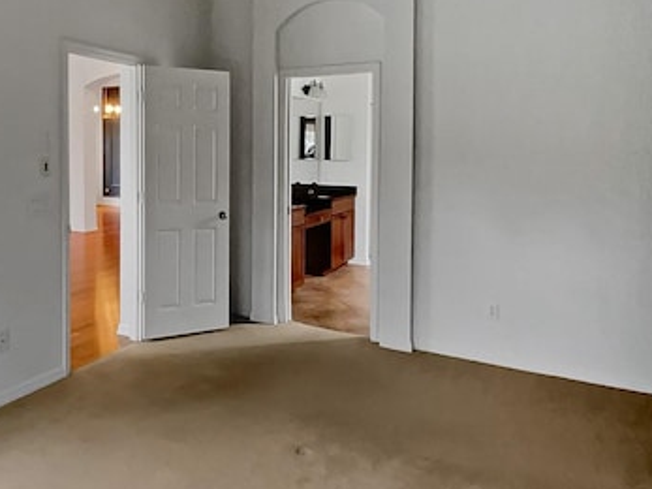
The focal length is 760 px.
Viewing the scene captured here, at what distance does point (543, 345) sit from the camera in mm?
5163

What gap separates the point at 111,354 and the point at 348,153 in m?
5.69

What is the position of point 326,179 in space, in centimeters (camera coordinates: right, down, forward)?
(-2, -86, 1039)

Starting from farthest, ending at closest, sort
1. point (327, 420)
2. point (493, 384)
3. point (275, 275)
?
point (275, 275), point (493, 384), point (327, 420)

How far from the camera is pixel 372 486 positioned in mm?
3209

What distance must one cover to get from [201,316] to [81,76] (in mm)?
6976

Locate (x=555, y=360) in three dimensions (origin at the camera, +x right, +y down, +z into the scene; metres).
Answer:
(1.47, 0.76, 5.13)

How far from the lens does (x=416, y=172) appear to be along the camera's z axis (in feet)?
18.1

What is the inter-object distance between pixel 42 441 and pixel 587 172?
3578 mm

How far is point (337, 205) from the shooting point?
9.14 metres

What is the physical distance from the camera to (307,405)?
4.24 m

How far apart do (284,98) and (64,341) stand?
105 inches

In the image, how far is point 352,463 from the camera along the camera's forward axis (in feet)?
11.3

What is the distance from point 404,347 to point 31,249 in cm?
269

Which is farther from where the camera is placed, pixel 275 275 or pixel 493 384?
pixel 275 275

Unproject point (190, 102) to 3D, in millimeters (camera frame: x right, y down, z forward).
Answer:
(-1021, -1064, 5720)

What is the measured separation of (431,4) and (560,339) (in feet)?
7.86

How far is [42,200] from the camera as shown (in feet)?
14.1

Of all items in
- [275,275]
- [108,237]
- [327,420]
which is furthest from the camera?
[108,237]

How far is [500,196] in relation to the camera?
526 centimetres

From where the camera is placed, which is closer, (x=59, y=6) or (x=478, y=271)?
(x=59, y=6)

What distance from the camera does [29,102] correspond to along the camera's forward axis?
4.17m
